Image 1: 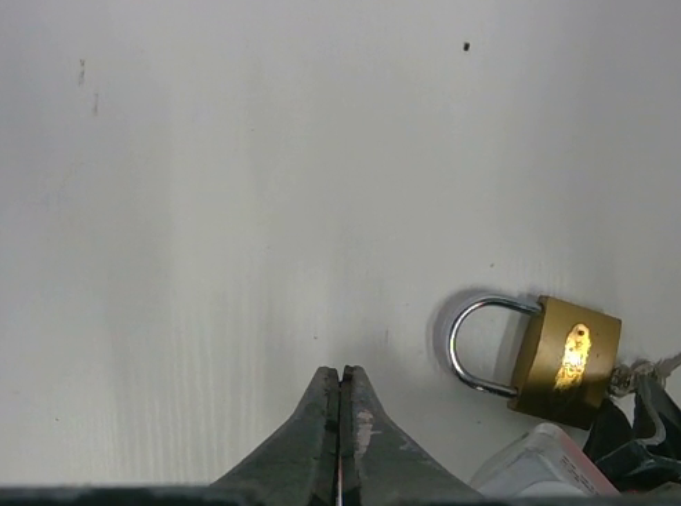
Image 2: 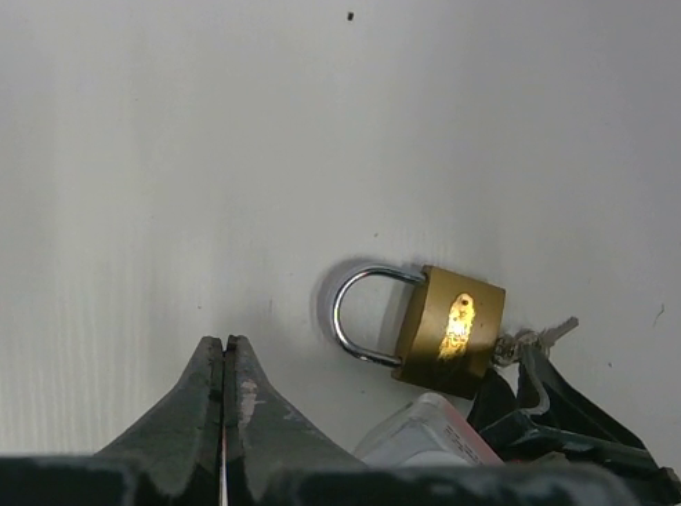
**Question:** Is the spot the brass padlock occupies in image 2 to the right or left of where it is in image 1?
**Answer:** left

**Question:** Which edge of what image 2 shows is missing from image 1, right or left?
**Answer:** right

